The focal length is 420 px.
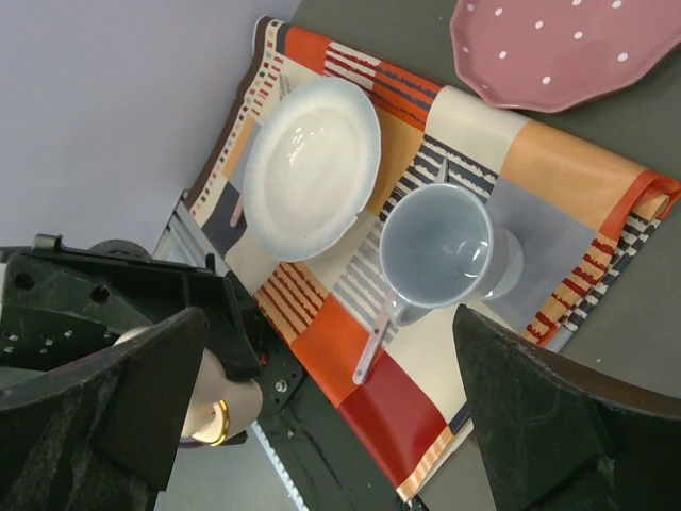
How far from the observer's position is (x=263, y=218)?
1.643 feet

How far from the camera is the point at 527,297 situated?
0.326 meters

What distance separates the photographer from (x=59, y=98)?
524mm

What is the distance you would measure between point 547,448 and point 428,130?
0.356m

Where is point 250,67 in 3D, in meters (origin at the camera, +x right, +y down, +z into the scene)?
(-0.136, -0.290, 0.628)

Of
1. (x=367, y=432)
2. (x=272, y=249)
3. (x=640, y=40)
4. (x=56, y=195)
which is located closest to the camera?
(x=640, y=40)

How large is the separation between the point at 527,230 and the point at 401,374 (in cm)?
17.1

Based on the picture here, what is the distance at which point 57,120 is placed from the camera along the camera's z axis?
53.8cm

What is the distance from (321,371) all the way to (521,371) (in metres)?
0.366

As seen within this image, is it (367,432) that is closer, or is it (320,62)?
(367,432)

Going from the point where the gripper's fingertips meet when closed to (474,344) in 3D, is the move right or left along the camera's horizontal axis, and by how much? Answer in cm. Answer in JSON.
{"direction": "right", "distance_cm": 4.5}

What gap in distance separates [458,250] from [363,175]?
0.428 feet

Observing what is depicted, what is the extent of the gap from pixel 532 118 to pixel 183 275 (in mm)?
290

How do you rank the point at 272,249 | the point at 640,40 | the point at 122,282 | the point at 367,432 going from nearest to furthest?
the point at 122,282
the point at 640,40
the point at 367,432
the point at 272,249

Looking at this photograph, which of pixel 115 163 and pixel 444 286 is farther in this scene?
pixel 115 163

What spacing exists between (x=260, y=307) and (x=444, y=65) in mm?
345

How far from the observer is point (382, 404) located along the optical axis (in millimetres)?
398

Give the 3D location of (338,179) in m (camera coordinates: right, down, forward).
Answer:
(-0.002, -0.087, 0.458)

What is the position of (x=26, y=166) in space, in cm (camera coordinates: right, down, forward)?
(-41.7, -12.3, 54.7)

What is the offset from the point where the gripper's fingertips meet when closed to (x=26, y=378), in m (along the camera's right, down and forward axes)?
(-0.140, 0.035, 0.040)

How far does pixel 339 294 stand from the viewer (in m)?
0.452

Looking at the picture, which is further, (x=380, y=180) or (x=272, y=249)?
(x=272, y=249)

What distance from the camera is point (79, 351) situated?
0.207 metres

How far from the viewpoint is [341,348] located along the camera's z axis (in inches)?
17.26

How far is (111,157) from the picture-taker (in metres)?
0.605

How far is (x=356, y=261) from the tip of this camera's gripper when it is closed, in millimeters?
296

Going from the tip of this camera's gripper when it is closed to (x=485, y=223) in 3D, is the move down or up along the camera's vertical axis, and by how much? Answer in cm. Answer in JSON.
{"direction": "up", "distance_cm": 4.3}
